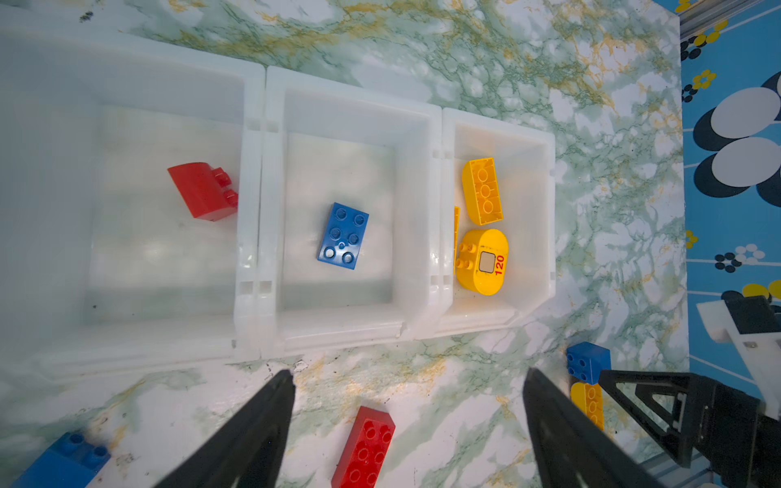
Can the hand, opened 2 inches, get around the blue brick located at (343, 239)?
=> Yes.
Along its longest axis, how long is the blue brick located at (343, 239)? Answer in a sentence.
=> Physically, the blue brick located at (343, 239) is about 1.9 inches in length.
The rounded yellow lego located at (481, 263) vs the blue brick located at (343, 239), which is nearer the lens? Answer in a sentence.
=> Of the rounded yellow lego located at (481, 263) and the blue brick located at (343, 239), the camera is closer to the blue brick.
